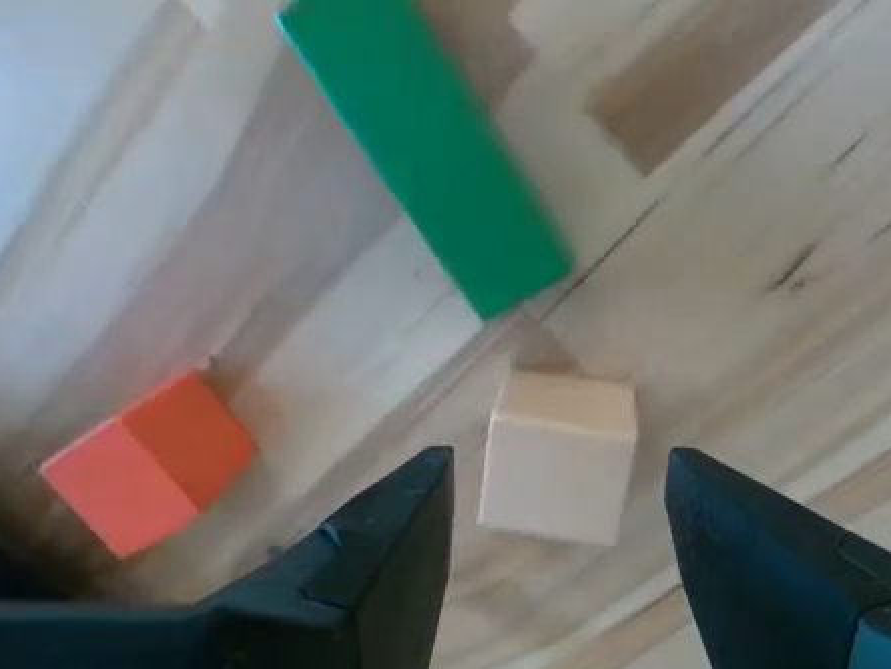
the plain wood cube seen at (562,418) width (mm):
31
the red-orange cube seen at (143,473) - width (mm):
29
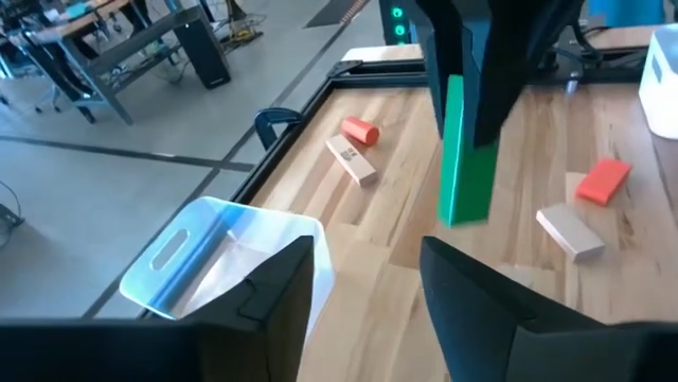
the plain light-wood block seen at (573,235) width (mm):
34
